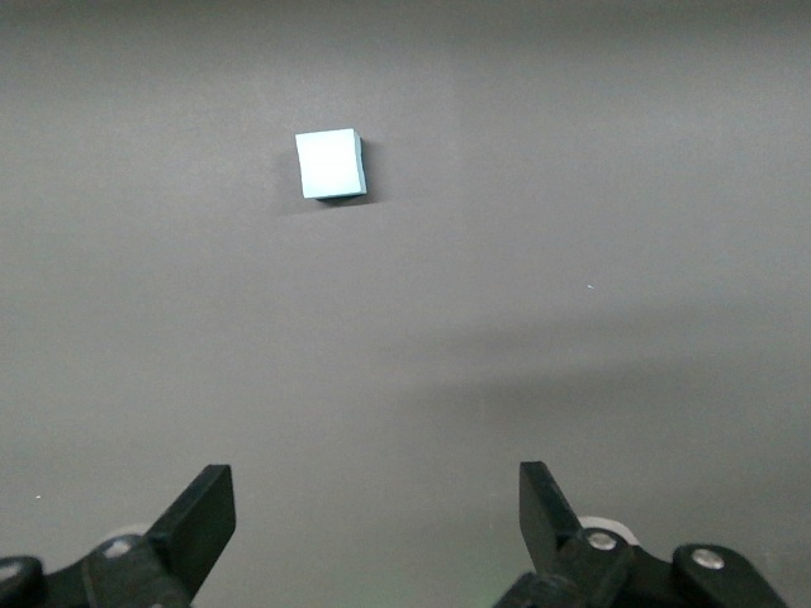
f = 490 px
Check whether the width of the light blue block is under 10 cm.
yes
